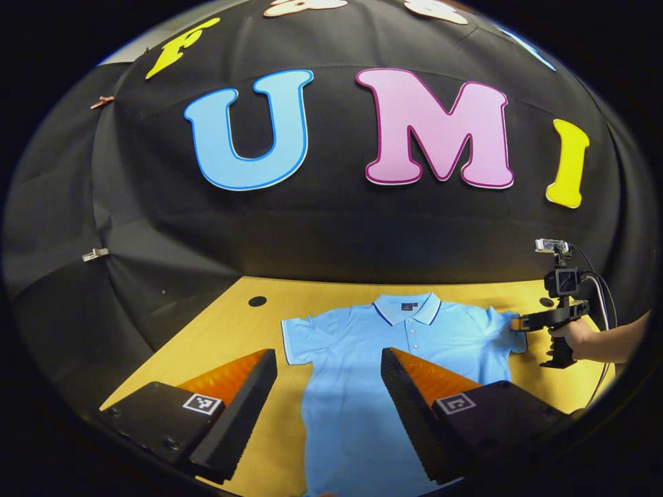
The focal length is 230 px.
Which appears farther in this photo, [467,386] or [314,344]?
[314,344]

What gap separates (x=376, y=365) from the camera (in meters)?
0.35

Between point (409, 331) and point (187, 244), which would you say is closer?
point (409, 331)

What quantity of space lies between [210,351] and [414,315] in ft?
1.59

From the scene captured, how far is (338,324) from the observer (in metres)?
0.50

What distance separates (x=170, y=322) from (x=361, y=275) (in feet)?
2.37

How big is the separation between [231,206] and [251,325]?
1.109 ft

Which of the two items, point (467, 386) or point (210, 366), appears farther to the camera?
point (210, 366)

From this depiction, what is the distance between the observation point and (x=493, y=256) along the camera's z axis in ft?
1.58

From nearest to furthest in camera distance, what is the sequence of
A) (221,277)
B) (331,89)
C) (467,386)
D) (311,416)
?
1. (467,386)
2. (311,416)
3. (331,89)
4. (221,277)

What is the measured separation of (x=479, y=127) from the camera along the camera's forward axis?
32.4cm

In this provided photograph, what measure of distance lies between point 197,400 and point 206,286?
716 mm

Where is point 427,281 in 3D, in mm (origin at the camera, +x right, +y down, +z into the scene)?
(266, 102, 572)

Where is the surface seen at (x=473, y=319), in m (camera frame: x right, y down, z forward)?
(0.327, 0.185, 0.414)

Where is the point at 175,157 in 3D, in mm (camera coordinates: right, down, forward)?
(-426, -285, 446)

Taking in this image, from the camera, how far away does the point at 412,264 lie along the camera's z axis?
1.795 ft

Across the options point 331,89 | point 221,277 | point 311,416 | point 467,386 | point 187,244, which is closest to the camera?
point 467,386

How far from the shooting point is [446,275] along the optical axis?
54.6cm

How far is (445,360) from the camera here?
32.1 centimetres

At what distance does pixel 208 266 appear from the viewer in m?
0.65

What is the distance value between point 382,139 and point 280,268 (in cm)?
47.2

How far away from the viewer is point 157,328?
597 millimetres

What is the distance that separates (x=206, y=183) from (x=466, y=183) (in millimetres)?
610
